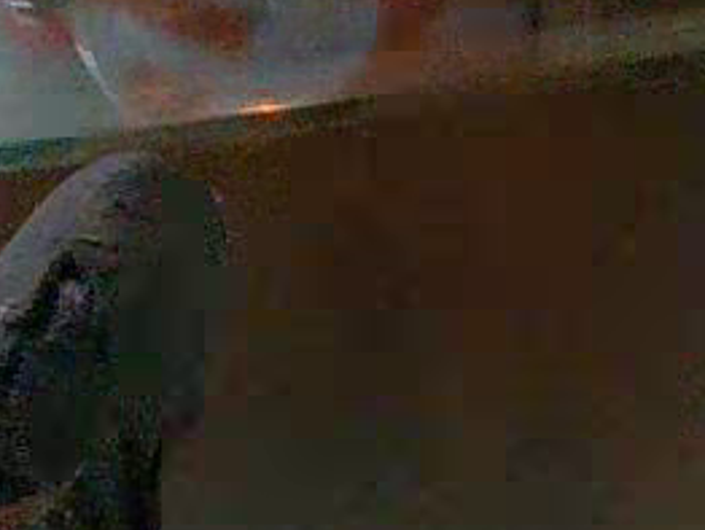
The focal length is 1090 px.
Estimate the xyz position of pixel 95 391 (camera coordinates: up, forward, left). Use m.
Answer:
(-0.008, 0.077, 0.017)

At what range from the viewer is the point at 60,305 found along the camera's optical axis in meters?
0.077

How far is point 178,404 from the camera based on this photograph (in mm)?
89

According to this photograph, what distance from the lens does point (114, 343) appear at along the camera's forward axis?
3.12 inches

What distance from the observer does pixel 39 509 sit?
2.81 inches

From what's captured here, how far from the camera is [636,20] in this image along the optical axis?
43.2 cm

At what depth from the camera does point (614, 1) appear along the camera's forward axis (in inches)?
17.35

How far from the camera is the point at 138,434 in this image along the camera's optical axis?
0.082 metres

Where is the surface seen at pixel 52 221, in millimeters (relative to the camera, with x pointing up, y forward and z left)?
(3, 85, 22)

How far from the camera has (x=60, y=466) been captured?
0.241 feet

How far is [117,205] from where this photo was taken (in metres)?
0.087
